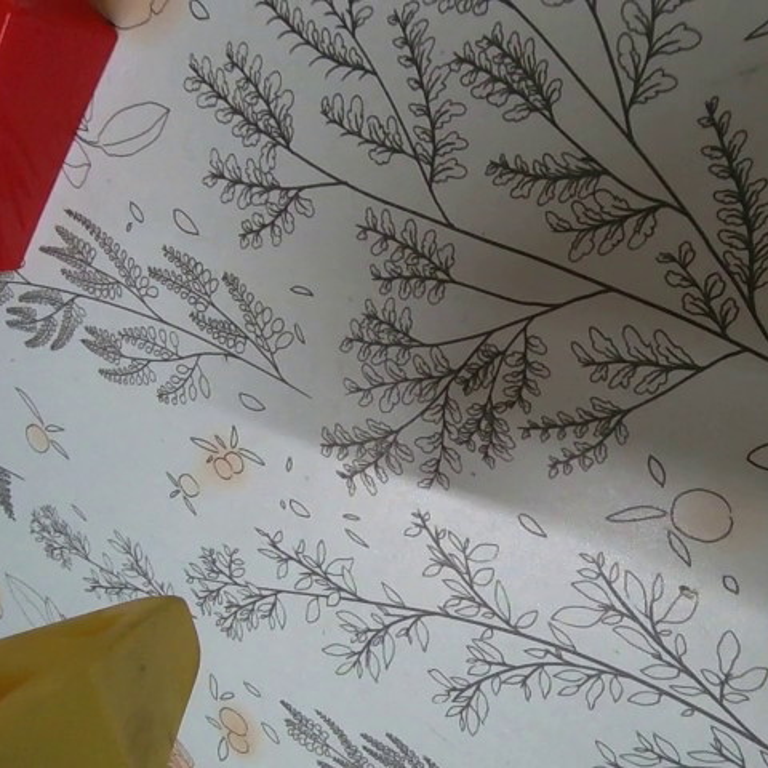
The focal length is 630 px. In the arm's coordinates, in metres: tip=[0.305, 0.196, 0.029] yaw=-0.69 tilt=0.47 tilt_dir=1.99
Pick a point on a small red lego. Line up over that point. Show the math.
Small red lego: at (37, 55)
Spot straight below the gripper: (526, 565)
Error right in the picture ≈ -0.085 m
Error up in the picture ≈ 0.088 m
Picture right, in the arm's axes = (cos(yaw), sin(yaw)) = (cos(-0.69), sin(-0.69)) = (0.771, -0.637)
Picture up, in the arm's axes = (-sin(yaw), cos(yaw)) = (0.637, 0.771)
Move = error right × picture right + error up × picture up = -0.085 × (0.771, -0.637) + 0.088 × (0.637, 0.771) = (-0.009, 0.122) m
Goal = tip + move = (0.305, 0.196) + (-0.009, 0.122) = (0.296, 0.318) m
Length of the move = √((-0.009)² + 0.122²) = 0.122 m
Lined up before the move (within 0.02 m)? 0.122 ≥ 0.02, so no
